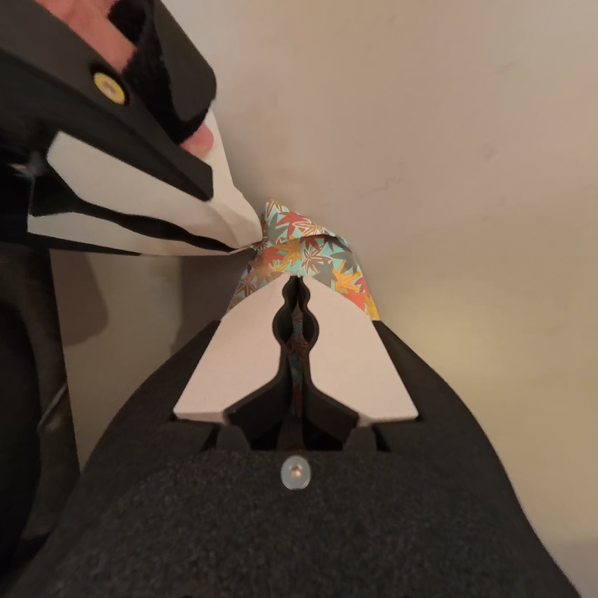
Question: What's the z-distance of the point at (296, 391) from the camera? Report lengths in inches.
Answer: 5.8 inches

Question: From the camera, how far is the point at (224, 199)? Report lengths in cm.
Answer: 9.8 centimeters

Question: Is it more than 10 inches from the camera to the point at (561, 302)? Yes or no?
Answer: no

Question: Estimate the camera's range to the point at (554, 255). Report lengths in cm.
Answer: 13.1 centimeters

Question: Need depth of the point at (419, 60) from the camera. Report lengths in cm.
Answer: 14.1 centimeters

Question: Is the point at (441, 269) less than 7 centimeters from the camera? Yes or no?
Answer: no

